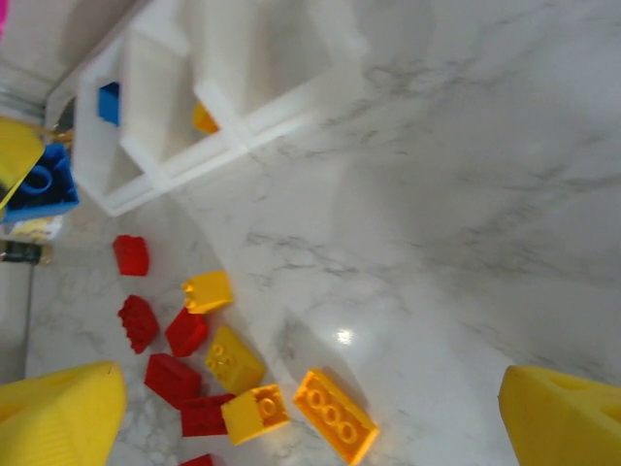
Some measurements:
How far away from the viewer does the spot at (525, 435) sit?

About 8.4 centimetres

Is the spot at (223, 252) more in the foreground than the spot at (310, 337)? Return a boolean.

False

i need the depth for the spot at (265, 233)

About 35.6 centimetres

Along the viewing direction, how far away is the spot at (367, 416)?

About 27.0 centimetres

depth check: the spot at (447, 203) beyond the spot at (189, 152)? Return a boolean.

False

how far the spot at (265, 233) from the spot at (447, 203)

About 16.8 centimetres

Between the spot at (223, 252) and the spot at (367, 416), what's the distance?

About 20.6 centimetres

